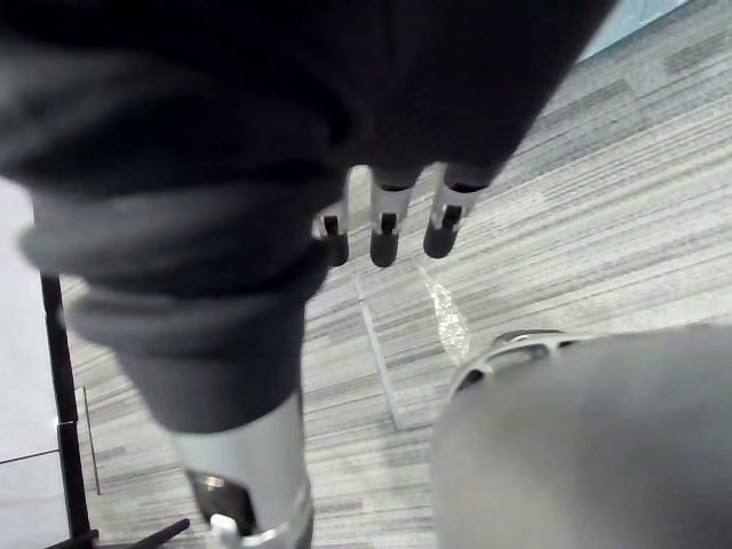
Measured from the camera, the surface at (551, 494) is 15.7 cm away.
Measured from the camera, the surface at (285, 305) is 5.7 cm away.
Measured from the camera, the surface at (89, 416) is 103.5 cm away.
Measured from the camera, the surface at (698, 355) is 16.7 cm away.
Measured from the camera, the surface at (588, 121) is 51.7 cm away.
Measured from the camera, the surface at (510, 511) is 16.8 cm away.
